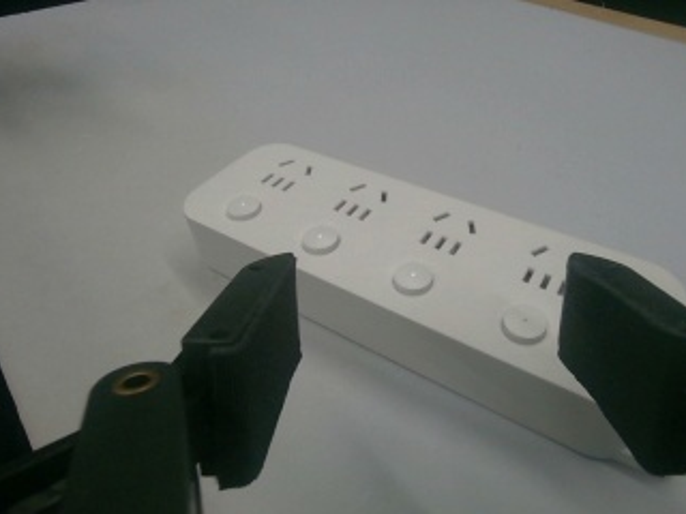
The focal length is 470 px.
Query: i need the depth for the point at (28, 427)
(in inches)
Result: 6.9
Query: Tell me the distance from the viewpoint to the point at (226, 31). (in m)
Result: 0.457
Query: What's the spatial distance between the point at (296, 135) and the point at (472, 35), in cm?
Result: 22.1
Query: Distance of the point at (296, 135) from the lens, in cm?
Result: 30.6
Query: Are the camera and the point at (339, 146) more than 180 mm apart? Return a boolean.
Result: True
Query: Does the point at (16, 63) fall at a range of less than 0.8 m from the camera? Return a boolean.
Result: True
